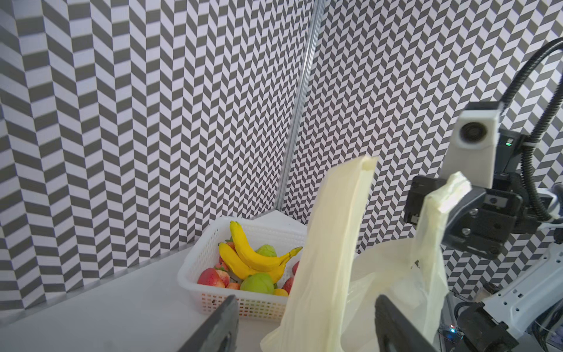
**How far should the end effector advance along its axis to be level with the white basket at (253, 304)? Roughly is fine.**
20 centimeters

**Please say if the white basket at (253, 304) is on the left or right of the tool.**
left

